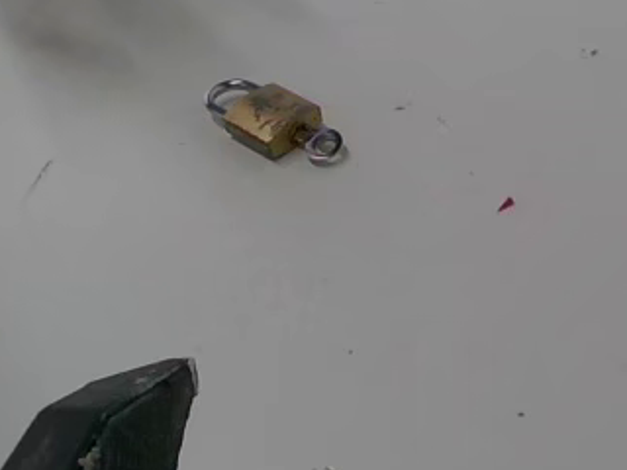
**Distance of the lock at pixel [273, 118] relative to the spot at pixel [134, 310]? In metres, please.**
0.075 m.

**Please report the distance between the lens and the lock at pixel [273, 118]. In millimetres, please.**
244 mm.

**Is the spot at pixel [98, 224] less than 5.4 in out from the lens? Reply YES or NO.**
NO.

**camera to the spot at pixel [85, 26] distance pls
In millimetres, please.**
315 mm.

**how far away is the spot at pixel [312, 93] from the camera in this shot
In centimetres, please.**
26.6 cm.

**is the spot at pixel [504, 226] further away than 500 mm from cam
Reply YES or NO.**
NO.

